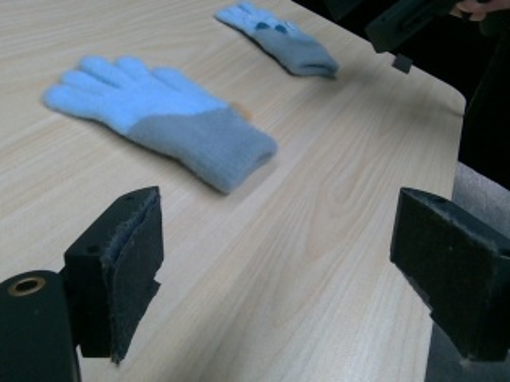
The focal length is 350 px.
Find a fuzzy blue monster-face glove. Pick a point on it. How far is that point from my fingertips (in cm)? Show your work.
Where the fingertips would meet: pixel (277, 211), depth ~ 11.4 cm
Fuzzy blue monster-face glove: pixel (148, 102), depth ~ 21.0 cm
Forward = object depth - fingertip depth = 21.0 - 11.4 = 9.6 cm
Right of the fingertips ~ -6.9 cm
Down from the fingertips ~ -5.8 cm
Distance = sqrt(forward**2 + right**2 + down**2) = sqrt(9.6**2 + (-6.9)**2 + (-5.8)**2) = 13.2 cm
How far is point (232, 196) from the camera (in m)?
0.194
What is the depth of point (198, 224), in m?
0.175
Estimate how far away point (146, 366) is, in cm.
12.6
